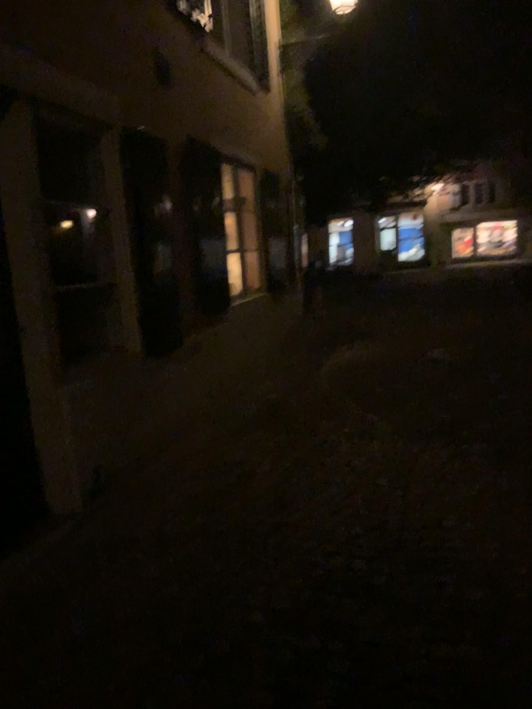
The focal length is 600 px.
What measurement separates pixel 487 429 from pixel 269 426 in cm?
158

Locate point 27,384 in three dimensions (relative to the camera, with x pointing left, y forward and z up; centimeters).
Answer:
(128, 320, -21)

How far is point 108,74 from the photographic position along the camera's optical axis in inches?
146

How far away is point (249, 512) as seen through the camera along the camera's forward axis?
3.34 m

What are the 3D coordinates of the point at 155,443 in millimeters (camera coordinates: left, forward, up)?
(770, 4180, -678)

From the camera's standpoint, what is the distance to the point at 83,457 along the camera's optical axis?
3.39 meters

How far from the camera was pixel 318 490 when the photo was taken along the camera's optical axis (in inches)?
141

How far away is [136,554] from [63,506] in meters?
0.59

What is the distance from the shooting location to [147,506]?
3439 millimetres

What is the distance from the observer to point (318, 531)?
3109 mm

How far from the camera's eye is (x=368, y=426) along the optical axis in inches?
175

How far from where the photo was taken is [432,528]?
3.03m

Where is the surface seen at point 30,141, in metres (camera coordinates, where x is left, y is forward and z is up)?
(1.19, 3.04, 1.05)

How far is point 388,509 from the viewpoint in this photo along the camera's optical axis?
10.8 ft

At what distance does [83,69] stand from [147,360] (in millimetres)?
1845
